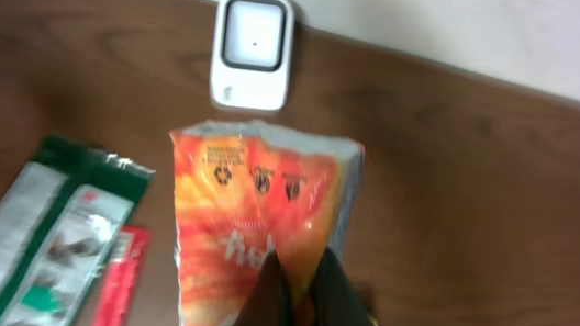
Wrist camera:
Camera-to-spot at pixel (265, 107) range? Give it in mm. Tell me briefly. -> About 456 mm from the camera.
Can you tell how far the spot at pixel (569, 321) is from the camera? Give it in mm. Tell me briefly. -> Estimated at 443 mm.
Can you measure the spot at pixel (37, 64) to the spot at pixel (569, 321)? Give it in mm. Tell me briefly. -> My estimate is 747 mm.
